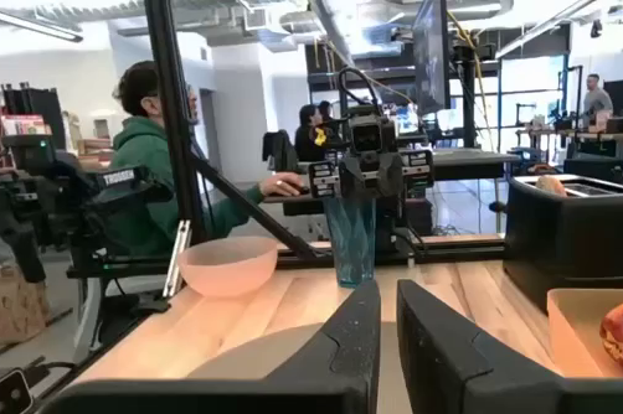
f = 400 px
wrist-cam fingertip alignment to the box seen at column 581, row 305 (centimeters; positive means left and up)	(-24.1, -18.2)
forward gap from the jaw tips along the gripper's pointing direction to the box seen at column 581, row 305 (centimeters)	28.7
